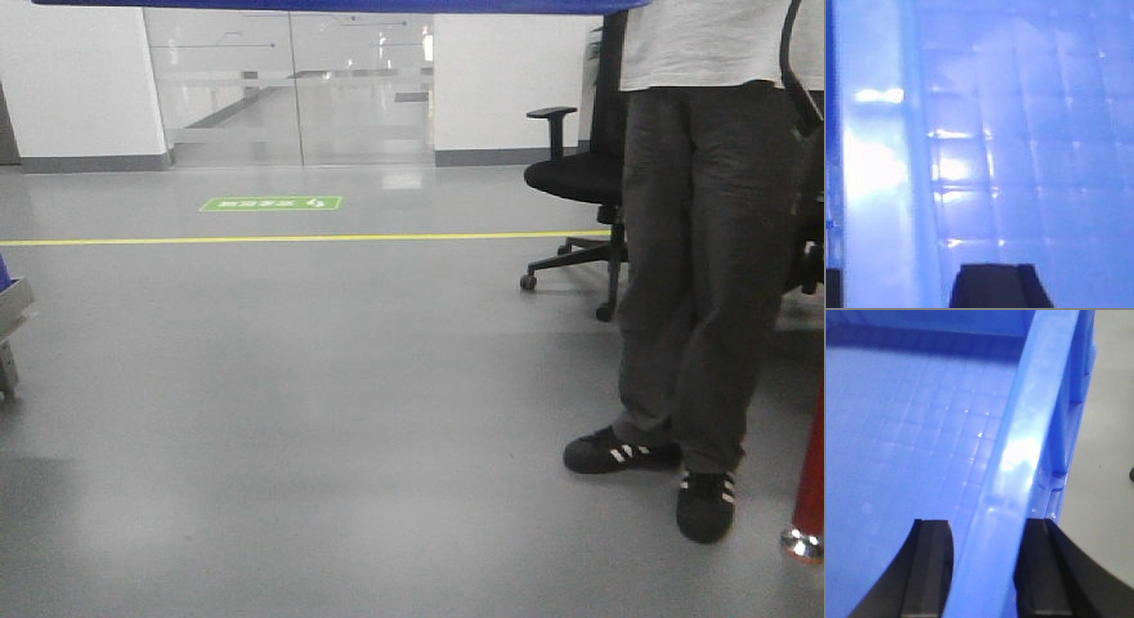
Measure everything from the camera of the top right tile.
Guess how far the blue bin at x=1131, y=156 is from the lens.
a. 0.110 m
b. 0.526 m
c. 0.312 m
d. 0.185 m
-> c. 0.312 m
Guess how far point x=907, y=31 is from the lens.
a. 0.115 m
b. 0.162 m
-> a. 0.115 m
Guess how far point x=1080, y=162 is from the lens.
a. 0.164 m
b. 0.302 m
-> b. 0.302 m
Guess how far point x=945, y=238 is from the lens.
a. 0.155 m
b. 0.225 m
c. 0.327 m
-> c. 0.327 m
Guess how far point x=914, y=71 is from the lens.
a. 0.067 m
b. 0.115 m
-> b. 0.115 m
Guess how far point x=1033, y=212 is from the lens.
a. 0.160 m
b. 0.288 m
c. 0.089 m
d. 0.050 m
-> b. 0.288 m
